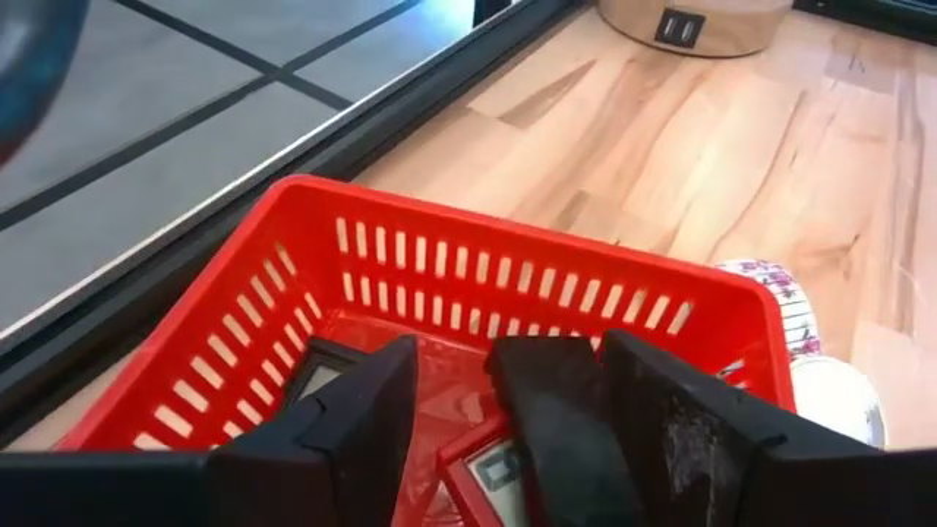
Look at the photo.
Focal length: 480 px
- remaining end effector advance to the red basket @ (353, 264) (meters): 0.059
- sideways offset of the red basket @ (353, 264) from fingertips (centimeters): left: 5.1
